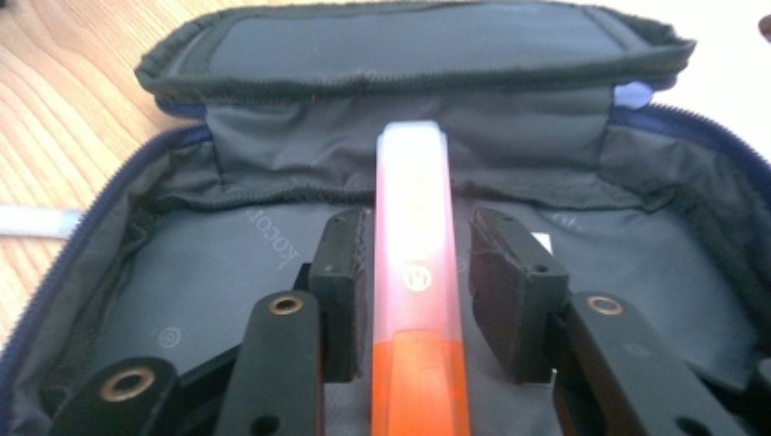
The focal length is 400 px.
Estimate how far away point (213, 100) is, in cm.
14.9
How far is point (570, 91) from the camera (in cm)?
14.4
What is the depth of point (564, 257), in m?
0.139
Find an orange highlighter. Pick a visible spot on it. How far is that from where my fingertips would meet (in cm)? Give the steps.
Where the fingertips would meet: at (416, 240), depth ≈ 11.2 cm
Orange highlighter: at (419, 366), depth ≈ 8.0 cm
Ahead = object depth − fingertip depth = 8.0 − 11.2 = -3.2 cm
Right of the fingertips ≈ -0.2 cm
Down from the fingertips ≈ 2.4 cm
Straight-line distance = √(ahead² + right² + down²) = √((-3.2)² + (-0.2)² + 2.4²) = 4.0 cm
